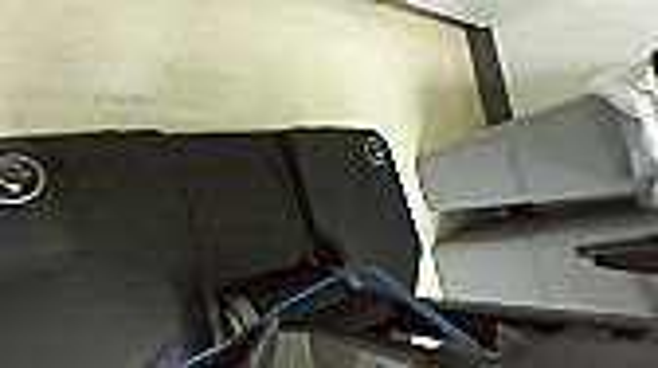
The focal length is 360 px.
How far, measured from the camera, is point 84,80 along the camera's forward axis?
0.695 meters

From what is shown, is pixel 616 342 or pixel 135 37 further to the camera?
pixel 135 37

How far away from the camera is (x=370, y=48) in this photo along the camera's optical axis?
117.7 cm

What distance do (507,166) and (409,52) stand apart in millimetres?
585

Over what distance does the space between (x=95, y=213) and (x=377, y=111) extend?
34.67 inches

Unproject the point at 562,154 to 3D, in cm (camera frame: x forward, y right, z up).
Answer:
(81.8, 53.6, 6.8)

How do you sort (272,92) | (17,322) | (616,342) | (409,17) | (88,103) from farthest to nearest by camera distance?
1. (409,17)
2. (272,92)
3. (88,103)
4. (17,322)
5. (616,342)

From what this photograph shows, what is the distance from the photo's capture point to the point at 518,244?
3.178 ft

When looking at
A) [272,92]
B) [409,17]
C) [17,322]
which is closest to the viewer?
[17,322]

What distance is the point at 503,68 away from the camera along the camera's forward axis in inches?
55.42

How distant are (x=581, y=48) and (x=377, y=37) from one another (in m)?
0.684

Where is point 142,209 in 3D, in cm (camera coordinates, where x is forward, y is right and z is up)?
(44.6, -23.3, -3.2)

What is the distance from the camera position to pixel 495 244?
1022 millimetres

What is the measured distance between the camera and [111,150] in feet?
1.466

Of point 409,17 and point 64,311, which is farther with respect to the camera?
point 409,17

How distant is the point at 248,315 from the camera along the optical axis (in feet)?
1.296

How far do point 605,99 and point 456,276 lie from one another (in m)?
0.644

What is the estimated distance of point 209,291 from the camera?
16.42 inches

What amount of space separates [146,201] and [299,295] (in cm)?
23.1

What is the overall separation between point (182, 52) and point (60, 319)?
62.8cm

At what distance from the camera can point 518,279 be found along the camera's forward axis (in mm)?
982

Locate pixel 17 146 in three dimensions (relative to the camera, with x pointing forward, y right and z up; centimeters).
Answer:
(39.5, -34.6, 4.2)

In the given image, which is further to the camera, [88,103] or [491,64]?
[491,64]
